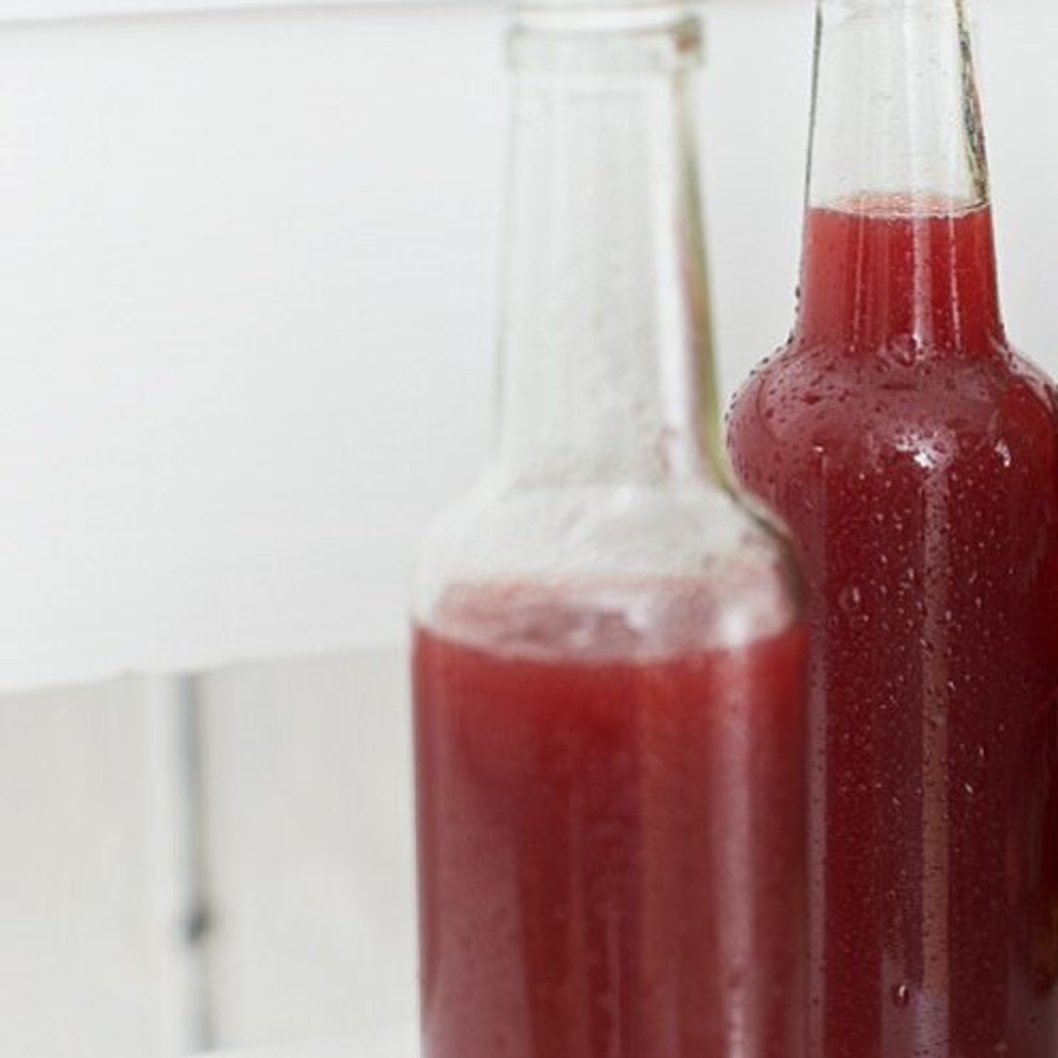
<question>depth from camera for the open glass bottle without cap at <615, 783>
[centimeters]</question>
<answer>Approx. 61.8 centimeters</answer>
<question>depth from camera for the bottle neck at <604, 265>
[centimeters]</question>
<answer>Approx. 61.5 centimeters</answer>
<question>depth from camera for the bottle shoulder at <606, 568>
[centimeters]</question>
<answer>Approx. 62.4 centimeters</answer>
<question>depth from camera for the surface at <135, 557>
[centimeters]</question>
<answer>Approx. 86.4 centimeters</answer>
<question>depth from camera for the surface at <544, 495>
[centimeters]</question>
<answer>Approx. 63.0 centimeters</answer>
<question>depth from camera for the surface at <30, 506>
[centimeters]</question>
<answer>Approx. 85.3 centimeters</answer>
